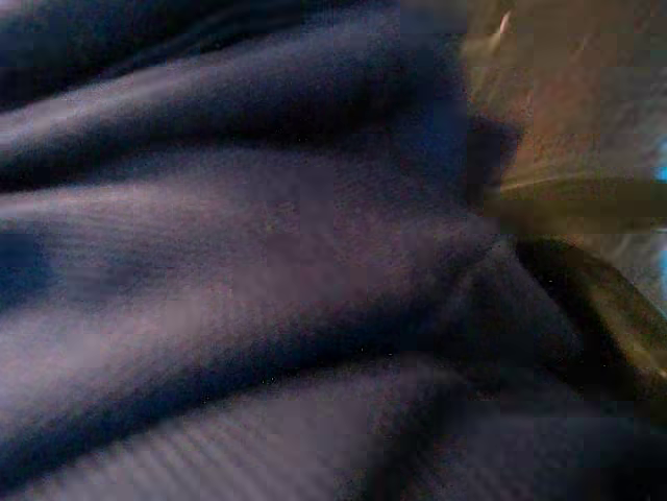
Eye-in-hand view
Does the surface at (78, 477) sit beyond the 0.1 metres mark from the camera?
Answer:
No
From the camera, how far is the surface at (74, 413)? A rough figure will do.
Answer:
0.05 metres
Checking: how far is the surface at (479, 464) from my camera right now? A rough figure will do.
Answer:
0.05 metres
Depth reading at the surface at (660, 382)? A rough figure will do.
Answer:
0.06 metres
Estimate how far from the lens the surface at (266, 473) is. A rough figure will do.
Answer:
0.05 metres
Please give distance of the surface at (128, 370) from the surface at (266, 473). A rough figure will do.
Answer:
0.02 metres
